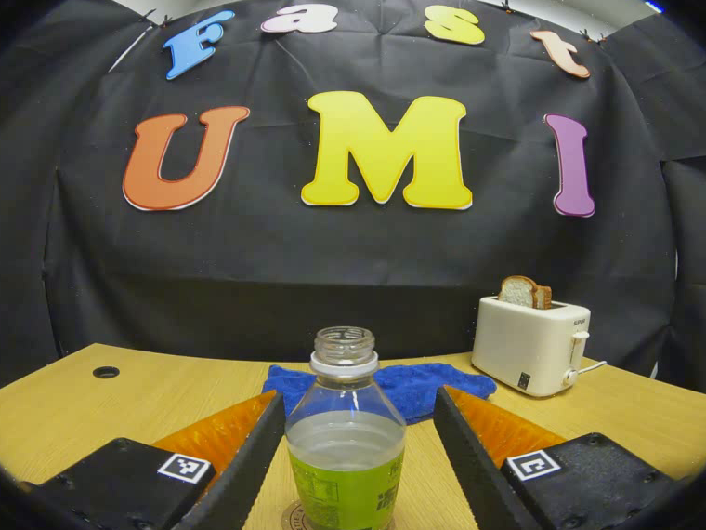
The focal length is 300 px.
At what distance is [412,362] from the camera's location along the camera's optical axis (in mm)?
533

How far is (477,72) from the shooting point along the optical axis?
1.813 feet

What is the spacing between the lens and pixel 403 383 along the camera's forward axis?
388 millimetres

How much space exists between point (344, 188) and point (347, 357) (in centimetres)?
44.7

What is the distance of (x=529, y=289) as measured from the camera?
0.448 m

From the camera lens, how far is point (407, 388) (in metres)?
0.370

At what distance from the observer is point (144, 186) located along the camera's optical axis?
490 millimetres

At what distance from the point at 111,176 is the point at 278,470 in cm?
70.0

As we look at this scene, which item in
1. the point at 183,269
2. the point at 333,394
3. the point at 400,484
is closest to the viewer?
the point at 333,394

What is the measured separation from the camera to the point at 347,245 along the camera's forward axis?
519 millimetres

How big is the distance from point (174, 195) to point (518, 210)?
709mm

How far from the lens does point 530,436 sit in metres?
0.081

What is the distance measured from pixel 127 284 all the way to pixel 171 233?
15.7cm

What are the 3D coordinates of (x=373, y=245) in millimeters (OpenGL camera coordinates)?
(37, 38, -523)

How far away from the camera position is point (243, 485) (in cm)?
7.0

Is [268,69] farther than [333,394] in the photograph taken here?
Yes

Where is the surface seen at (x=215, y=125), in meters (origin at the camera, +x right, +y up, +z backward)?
(-0.292, 0.335, -0.518)

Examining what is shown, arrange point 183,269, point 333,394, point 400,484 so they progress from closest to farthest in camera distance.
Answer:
point 333,394 → point 400,484 → point 183,269

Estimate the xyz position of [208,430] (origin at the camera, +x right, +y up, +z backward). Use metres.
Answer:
(-0.059, -0.076, -0.093)

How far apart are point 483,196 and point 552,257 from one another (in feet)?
0.765

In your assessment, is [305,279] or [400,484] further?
[305,279]

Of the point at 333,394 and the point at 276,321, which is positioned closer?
the point at 333,394

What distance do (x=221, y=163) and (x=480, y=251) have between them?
54.7cm
